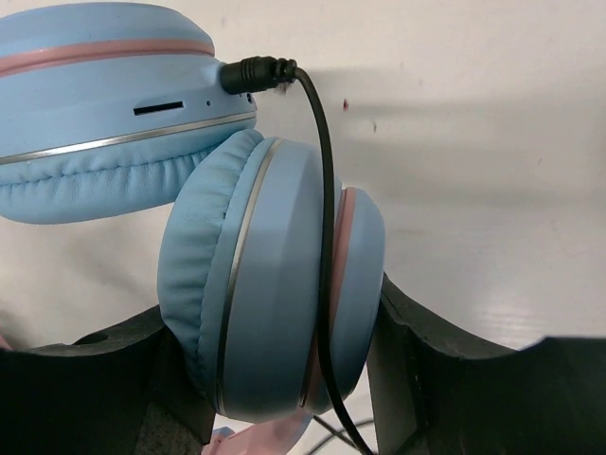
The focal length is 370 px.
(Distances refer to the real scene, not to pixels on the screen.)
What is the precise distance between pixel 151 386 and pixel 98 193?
0.046m

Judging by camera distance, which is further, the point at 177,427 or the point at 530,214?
the point at 530,214

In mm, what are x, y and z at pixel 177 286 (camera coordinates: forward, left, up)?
(80, 29, -13)

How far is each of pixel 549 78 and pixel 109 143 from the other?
0.209 meters

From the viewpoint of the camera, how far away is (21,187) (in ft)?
0.290

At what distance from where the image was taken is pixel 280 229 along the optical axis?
0.260ft

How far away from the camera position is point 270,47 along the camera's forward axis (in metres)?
0.216

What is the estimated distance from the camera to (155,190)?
0.090 m

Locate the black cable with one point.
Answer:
(328, 190)

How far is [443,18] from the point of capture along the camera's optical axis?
0.196 m

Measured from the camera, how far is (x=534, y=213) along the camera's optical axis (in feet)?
0.674

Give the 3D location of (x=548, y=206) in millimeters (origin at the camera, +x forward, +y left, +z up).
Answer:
(203, -131, 10)

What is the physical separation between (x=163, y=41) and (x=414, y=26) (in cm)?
15.7

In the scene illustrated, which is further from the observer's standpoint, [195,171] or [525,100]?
[525,100]

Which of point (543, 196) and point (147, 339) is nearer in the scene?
point (147, 339)

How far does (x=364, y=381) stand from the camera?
9.67 inches

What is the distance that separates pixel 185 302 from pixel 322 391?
3.9 cm

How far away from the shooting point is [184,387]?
0.303ft
